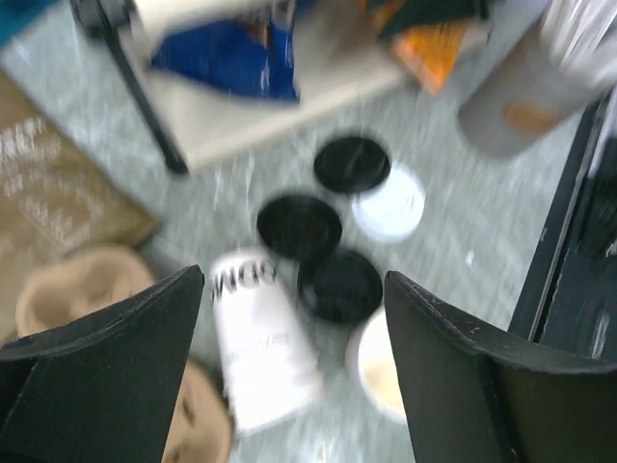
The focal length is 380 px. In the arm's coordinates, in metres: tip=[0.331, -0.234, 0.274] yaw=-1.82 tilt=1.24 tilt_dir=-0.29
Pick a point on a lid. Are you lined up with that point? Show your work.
Lid: at (352, 164)
Going straight down, the gripper lands at: (274, 328)
Gap right in the image ≈ 0.081 m
Gap up in the image ≈ 0.187 m
Image right, in the arm's axes = (cos(yaw), sin(yaw)) = (cos(-1.82), sin(-1.82)) = (-0.247, -0.969)
Image up, in the arm's axes = (-sin(yaw), cos(yaw)) = (0.969, -0.247)
Move = gap right × image right + gap up × image up = 0.081 × (-0.247, -0.969) + 0.187 × (0.969, -0.247) = (0.161, -0.125) m
Goal = tip + move = (0.331, -0.234) + (0.161, -0.125) = (0.492, -0.359) m
Distance to move = √(0.161² + (-0.125)²) = 0.204 m
Lined up (within 0.02 m)? 0.204 ≥ 0.02, so no
